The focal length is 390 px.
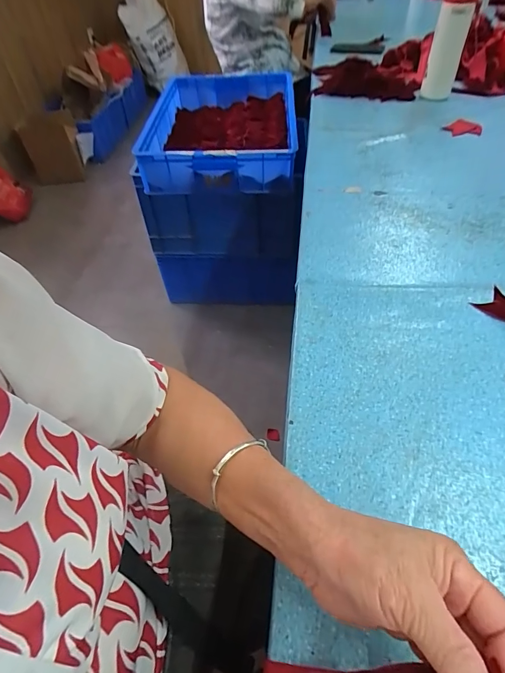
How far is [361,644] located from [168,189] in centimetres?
100.7

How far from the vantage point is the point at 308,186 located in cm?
65.7

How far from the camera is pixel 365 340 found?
434 millimetres

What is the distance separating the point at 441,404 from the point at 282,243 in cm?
92.0

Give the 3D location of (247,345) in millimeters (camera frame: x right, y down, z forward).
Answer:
(-17, 32, 1389)

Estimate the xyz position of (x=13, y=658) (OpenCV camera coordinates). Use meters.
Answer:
(-0.119, 0.160, 0.193)

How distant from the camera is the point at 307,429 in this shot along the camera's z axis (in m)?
0.365

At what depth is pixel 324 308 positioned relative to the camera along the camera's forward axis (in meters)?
0.469

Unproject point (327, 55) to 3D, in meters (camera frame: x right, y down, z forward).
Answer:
(0.254, -0.950, 1.305)

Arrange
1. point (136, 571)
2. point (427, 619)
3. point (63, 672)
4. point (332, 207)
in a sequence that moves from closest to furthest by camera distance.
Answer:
1. point (427, 619)
2. point (63, 672)
3. point (136, 571)
4. point (332, 207)

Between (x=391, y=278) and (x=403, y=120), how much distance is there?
1.817ft

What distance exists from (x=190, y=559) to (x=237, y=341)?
41.34 inches

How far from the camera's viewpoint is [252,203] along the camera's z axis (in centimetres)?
107.8

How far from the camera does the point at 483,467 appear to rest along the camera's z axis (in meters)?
0.333

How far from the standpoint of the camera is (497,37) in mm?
961

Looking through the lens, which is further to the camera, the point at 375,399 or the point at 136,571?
the point at 375,399

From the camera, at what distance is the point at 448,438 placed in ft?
1.156

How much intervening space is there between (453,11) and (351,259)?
0.666 meters

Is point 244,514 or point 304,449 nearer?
point 244,514

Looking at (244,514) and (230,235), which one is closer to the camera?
(244,514)

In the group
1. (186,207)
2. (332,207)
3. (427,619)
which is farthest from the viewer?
(186,207)

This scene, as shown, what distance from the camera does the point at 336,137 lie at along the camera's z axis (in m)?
0.815

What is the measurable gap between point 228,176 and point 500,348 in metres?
0.807
